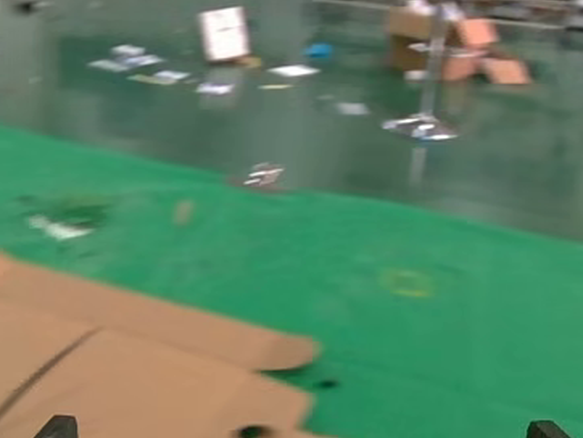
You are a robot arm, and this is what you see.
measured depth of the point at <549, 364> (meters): 0.50
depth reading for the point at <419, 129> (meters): 3.17
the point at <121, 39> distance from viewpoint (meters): 4.18
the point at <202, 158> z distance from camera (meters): 2.60
